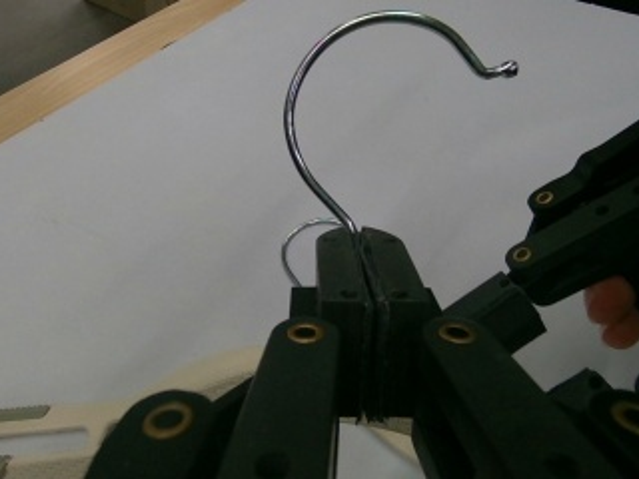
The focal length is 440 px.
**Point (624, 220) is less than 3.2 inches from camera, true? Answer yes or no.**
no

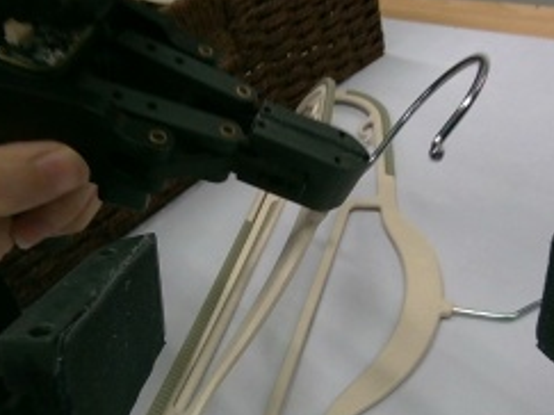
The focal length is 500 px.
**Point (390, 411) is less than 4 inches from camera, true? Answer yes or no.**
no

